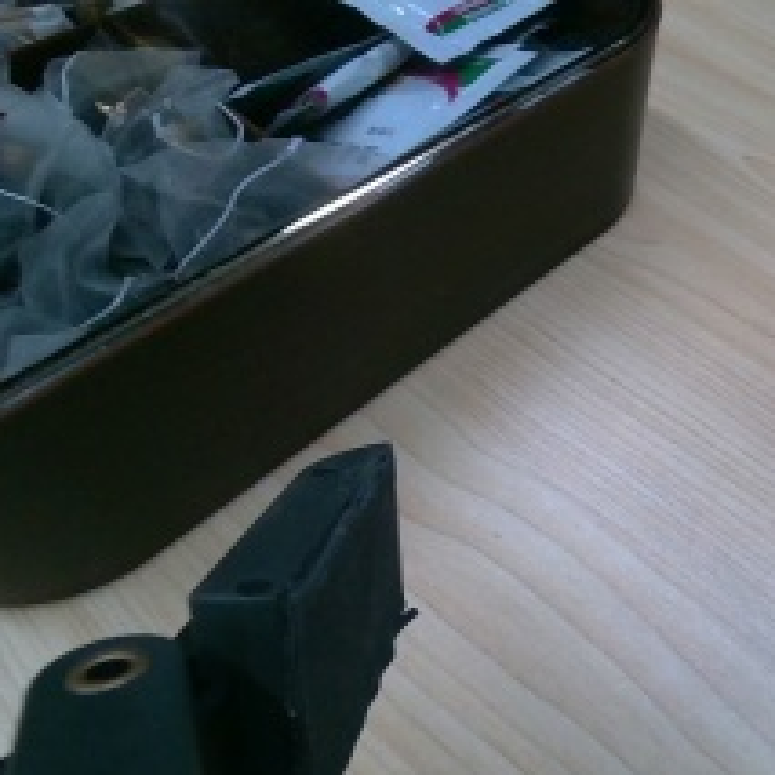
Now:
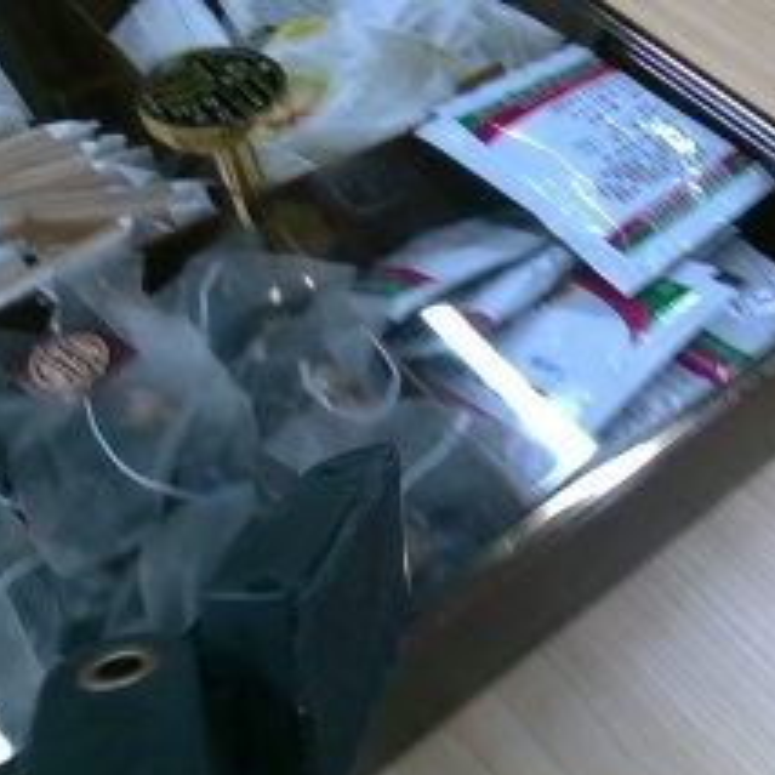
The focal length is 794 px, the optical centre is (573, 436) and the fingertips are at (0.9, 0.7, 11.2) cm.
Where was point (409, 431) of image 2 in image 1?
[248, 156]
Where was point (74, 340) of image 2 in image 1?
out of view
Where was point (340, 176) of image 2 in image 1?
[189, 3]
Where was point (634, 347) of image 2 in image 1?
[451, 102]
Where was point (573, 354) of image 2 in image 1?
[401, 119]
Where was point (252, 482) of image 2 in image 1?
[112, 192]
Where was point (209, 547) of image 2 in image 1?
[75, 241]
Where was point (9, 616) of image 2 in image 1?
out of view
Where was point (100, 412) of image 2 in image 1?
out of view
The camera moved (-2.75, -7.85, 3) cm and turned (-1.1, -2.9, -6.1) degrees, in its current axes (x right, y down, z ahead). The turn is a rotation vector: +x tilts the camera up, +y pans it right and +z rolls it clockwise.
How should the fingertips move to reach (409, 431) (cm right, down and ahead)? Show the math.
In image 1: (248, 156)
Lens distortion: small
Without the rotation = (248, 156) rotated by (1.1, 2.9, 6.1) degrees = (324, 113)
Shift in y = 113 - 431 = -318 px
Pixels from centre = 113 - 436 = -323 px
Depth = (focal length * move down - pixels from centre * move ahead) / shift = (794 * (-7.85) - (-323) * 3) / (-318) = (-6232.9 - (-969)) / (-318) = -5263.9 / (-318) = 16.6 cm
Right of the camera = (x - centre x) * depth / focal length = (409 - 573) * 16.6 / 794 = -3.4 cm
Down from the camera = (y - centre y) * depth / focal length = (431 - 436) * 16.6 / 794 = -0.1 cm
From the fingertips = (right, down, depth) - fingertips = (-3.4, -0.1, 16.6) - (0.9, 0.7, 11.2) = (-4.3, -0.8, 5.4) cm
Between the fingers? no
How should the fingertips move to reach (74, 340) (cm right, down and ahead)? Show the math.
In image 1: out of view, so can't triangulate
Depth by eye ~ 16.8 cm
Right of the camera ~ -10.7 cm
Down from the camera ~ -2.1 cm
From the fingertips = (right, down, depth) - fingertips = (-10.7, -2.1, 16.8) - (0.9, 0.7, 11.2) = (-11.6, -2.8, 5.6) cm
Between the fingers? no
